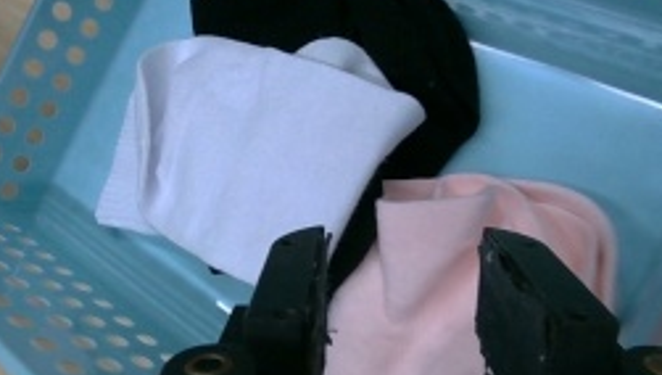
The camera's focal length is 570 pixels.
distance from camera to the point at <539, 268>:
8.5 cm
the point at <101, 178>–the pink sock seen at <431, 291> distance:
18.7 cm
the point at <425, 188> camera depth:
20.4 cm
